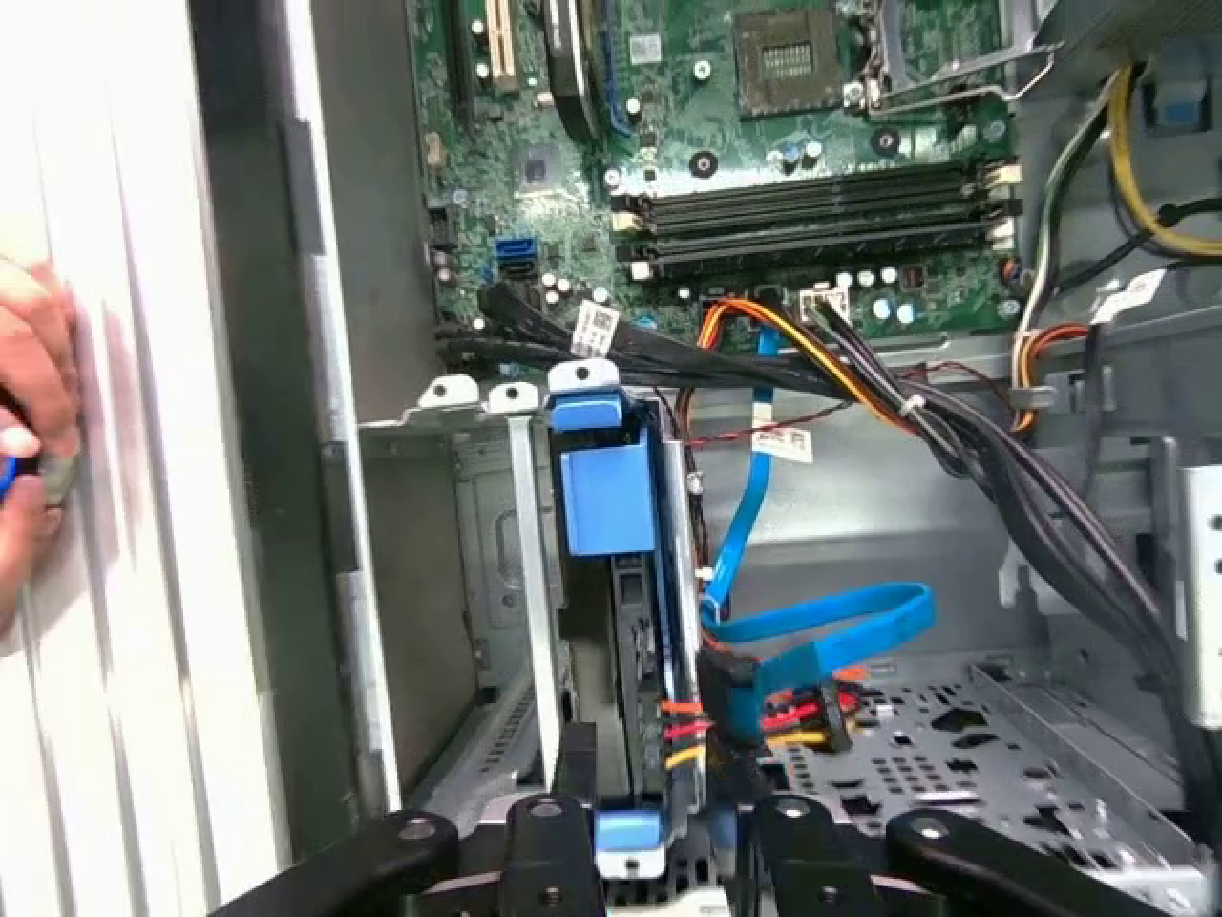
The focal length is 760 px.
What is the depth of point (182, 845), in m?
0.378
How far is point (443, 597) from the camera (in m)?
0.308
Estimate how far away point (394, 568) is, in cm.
25.4
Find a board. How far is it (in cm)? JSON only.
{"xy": [510, 176], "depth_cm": 32.7}
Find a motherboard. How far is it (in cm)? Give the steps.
Pixel: (646, 157)
Edge pixels: (426, 170), (1016, 170)
Span in pixels = 1016 - 426 = 590 px
Physical span ≈ 24.1 cm
Distance = focal length * physical span / span in pixels = 760 * 24.1 / 590 = 31.0 cm
